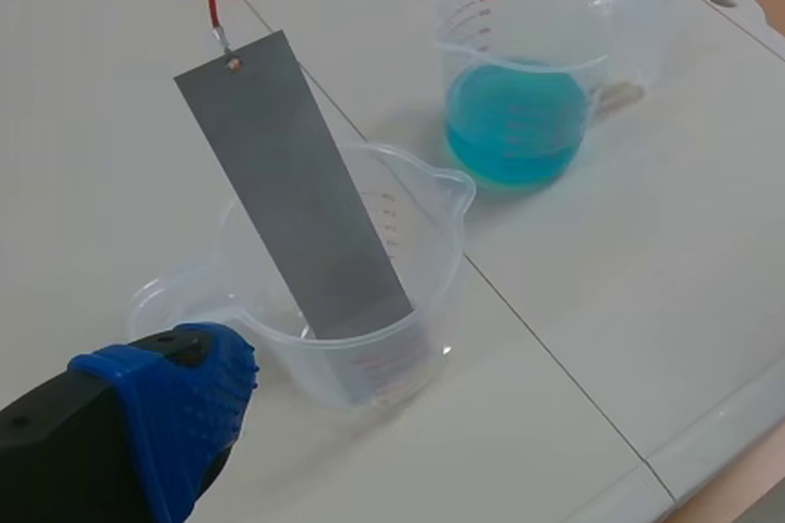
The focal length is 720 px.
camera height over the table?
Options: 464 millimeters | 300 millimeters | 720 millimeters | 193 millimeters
300 millimeters
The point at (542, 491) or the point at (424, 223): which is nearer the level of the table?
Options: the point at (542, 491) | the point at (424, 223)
the point at (542, 491)
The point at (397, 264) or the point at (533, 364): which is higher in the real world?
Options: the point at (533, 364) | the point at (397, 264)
the point at (397, 264)
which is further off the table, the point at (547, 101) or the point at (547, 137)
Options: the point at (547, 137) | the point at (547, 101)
the point at (547, 101)
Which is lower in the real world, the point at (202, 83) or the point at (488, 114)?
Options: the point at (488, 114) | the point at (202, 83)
the point at (488, 114)
